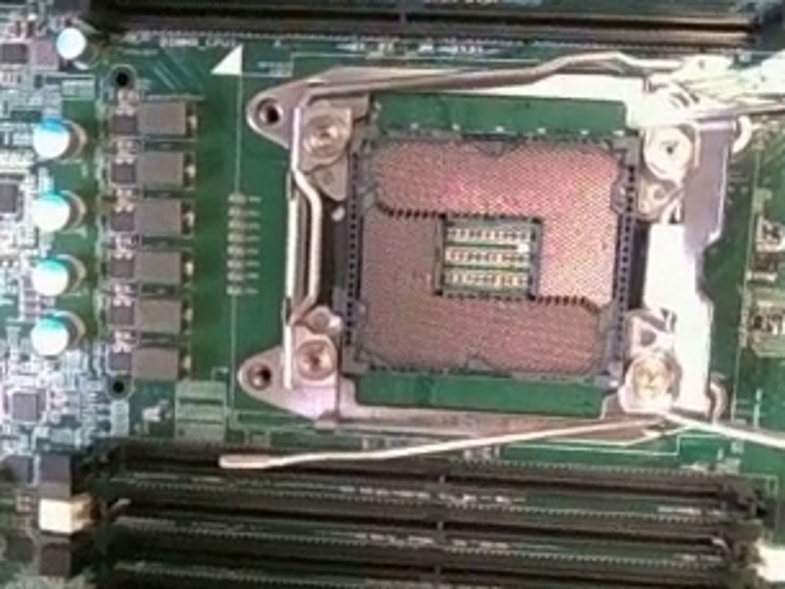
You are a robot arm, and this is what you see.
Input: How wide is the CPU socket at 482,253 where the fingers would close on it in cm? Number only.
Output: 5.9
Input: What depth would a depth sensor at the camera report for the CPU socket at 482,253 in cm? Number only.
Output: 21.2
